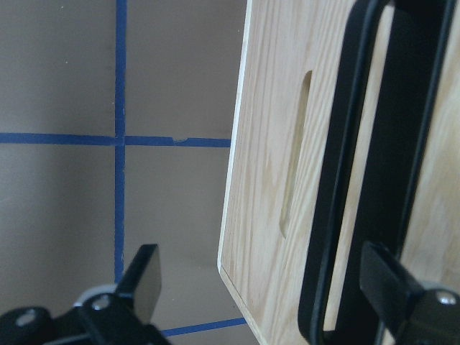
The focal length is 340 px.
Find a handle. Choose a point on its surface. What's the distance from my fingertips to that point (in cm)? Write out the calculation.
Where the fingertips would meet: at (260, 253), depth ≈ 15.9 cm
Handle: at (420, 25), depth ≈ 13.3 cm
Ahead = object depth - fingertip depth = 13.3 - 15.9 = -2.6 cm
Right of the fingertips ≈ 6.2 cm
Down from the fingertips ≈ -9.6 cm
Distance = √(ahead² + right² + down²) = √((-2.6)² + 6.2² + (-9.6)²) = 11.7 cm
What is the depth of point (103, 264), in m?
0.368
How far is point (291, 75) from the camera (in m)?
0.255
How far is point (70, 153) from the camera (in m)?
0.332
